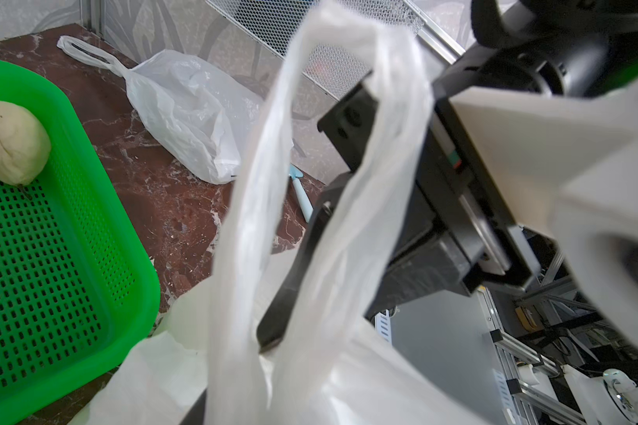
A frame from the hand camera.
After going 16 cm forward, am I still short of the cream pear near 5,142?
yes

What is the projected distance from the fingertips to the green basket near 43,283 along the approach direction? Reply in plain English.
Measured along the approach axis, the fingertips are short of the green basket near 43,283 by 18 cm.

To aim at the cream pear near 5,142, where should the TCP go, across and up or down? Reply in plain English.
Before approaching the cream pear near 5,142, the arm must first move 34 cm to the left and 4 cm up.

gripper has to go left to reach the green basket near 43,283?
yes

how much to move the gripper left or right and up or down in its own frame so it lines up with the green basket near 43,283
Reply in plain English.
The alignment correction needed for the green basket near 43,283 in the gripper's frame is 29 cm to the left and 10 cm down.

